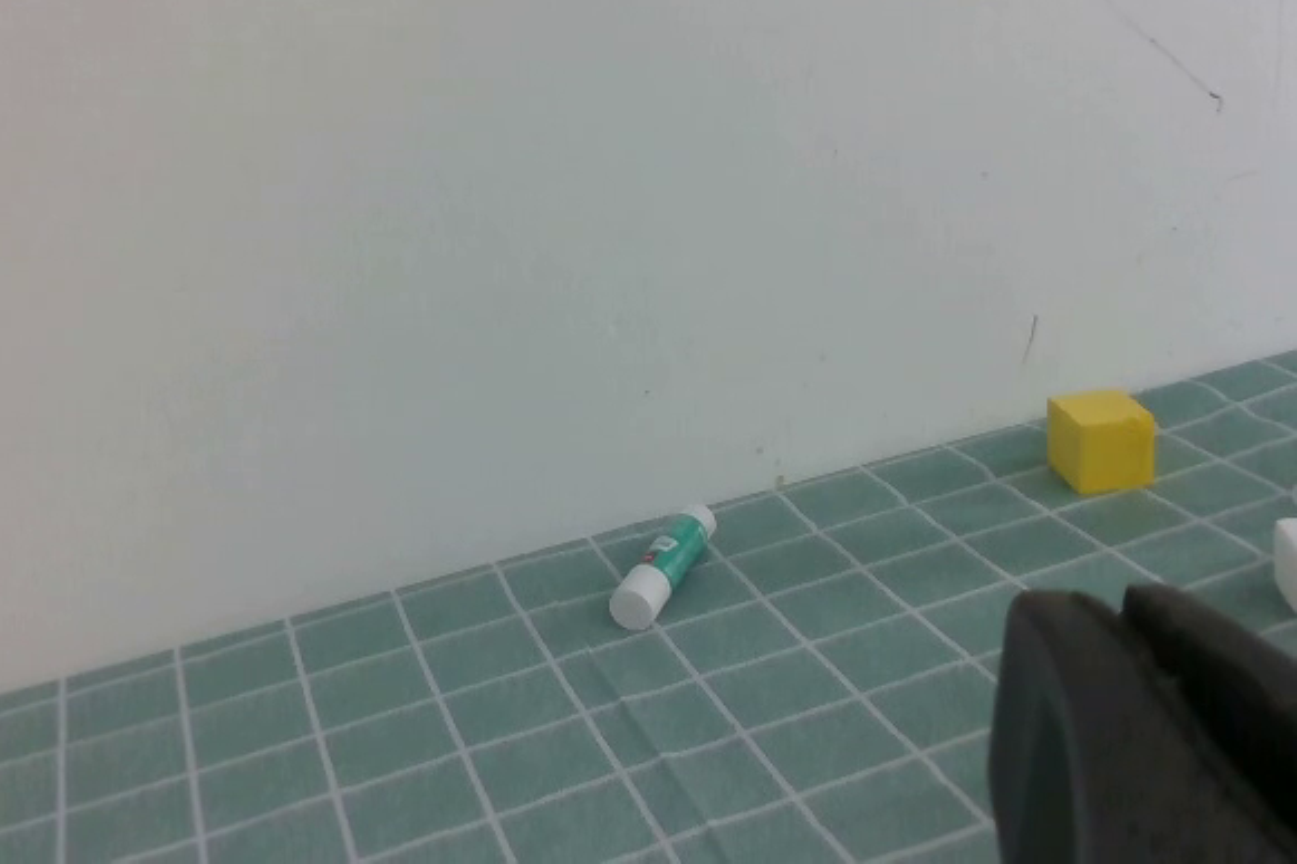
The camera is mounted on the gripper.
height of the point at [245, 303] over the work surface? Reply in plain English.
Its height is 15.2 cm.
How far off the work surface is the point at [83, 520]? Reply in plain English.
It's 7.1 cm up.
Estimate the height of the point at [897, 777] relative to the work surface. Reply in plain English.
Its height is 0.0 cm.
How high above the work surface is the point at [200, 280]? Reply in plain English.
Its height is 16.5 cm.
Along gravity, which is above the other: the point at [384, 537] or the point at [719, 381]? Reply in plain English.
It's the point at [719, 381].
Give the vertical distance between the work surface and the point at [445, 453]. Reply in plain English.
Its height is 6.1 cm.
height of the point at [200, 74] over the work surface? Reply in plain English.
It's 24.9 cm up.
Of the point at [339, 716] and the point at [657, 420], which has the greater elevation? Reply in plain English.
The point at [657, 420] is higher.
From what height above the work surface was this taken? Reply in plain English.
The camera is at 30.5 cm.
